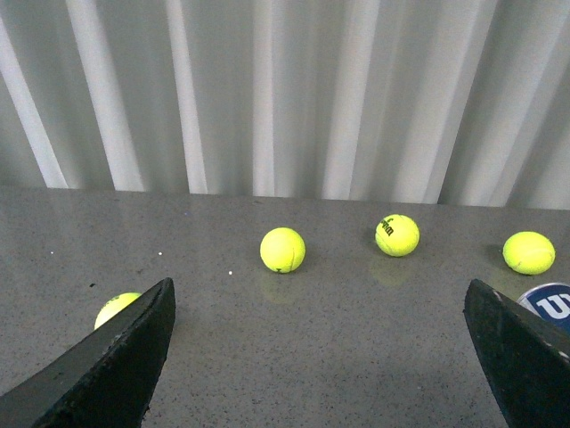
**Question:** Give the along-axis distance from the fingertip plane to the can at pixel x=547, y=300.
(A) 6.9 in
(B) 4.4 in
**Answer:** (A) 6.9 in

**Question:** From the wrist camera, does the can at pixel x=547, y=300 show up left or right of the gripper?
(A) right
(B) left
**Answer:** (A) right

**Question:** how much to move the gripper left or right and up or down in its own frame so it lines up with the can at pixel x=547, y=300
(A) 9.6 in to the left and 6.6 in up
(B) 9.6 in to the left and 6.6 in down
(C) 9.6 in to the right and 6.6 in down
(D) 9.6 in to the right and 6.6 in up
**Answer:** (C) 9.6 in to the right and 6.6 in down

